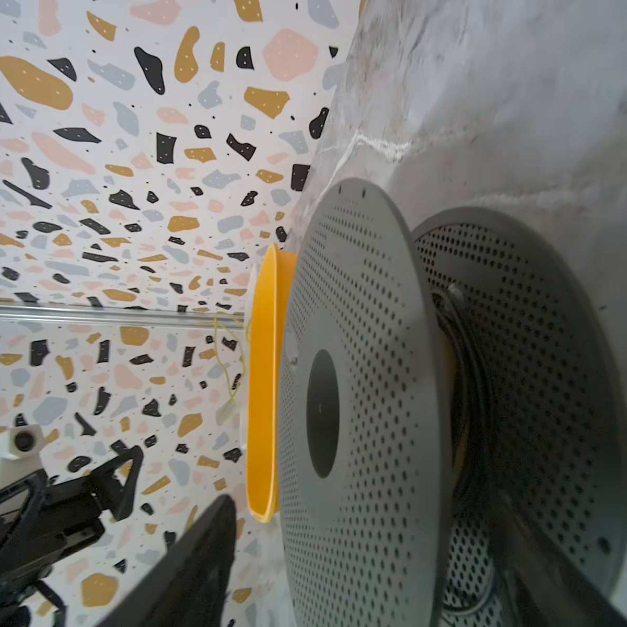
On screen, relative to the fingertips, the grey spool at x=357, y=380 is higher.
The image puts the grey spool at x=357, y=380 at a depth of 5 in.
